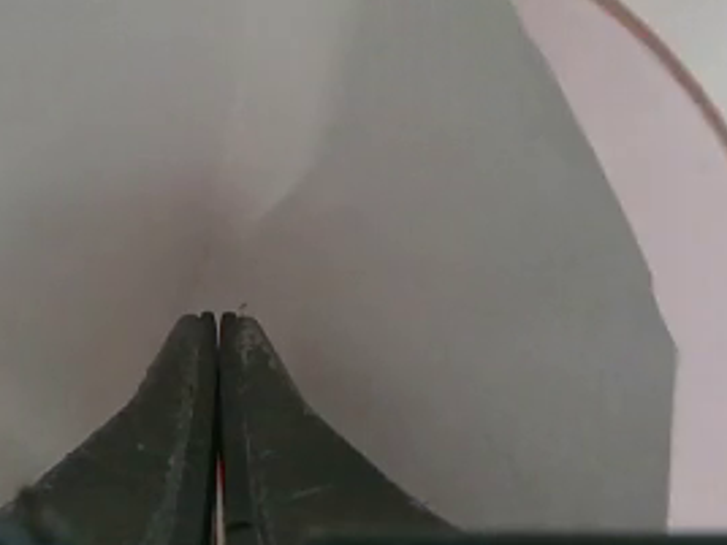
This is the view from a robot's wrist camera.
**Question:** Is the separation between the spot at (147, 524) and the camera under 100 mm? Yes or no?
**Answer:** Yes.

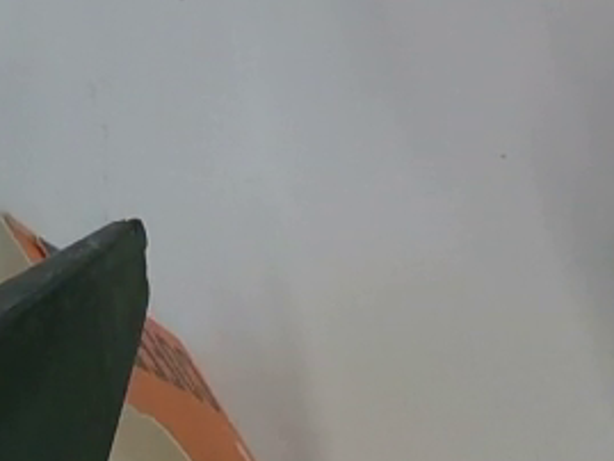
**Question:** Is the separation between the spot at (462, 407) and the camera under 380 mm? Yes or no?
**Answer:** Yes.

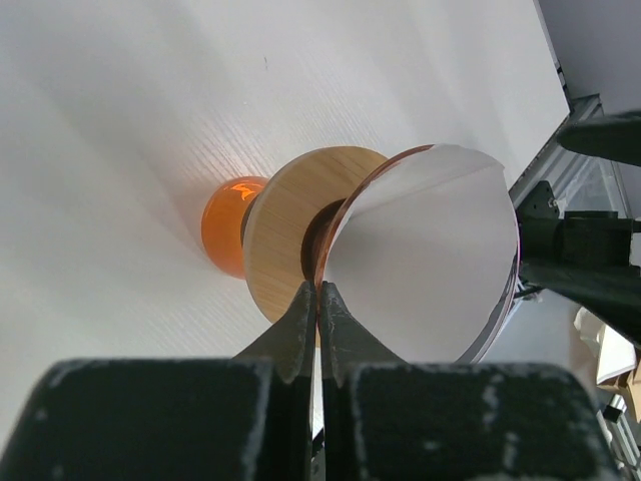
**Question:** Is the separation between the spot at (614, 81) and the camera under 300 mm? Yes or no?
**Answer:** No.

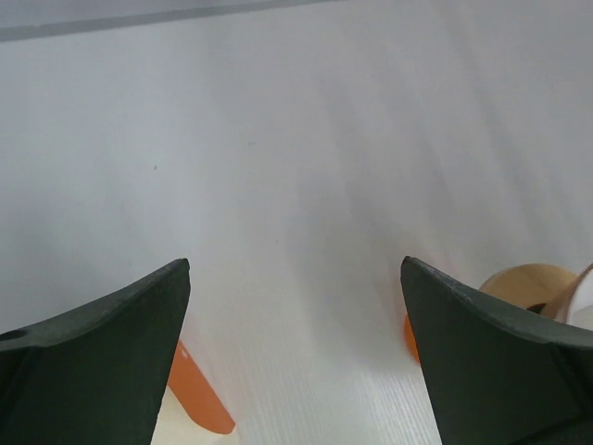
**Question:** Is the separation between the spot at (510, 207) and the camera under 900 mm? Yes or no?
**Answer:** Yes.

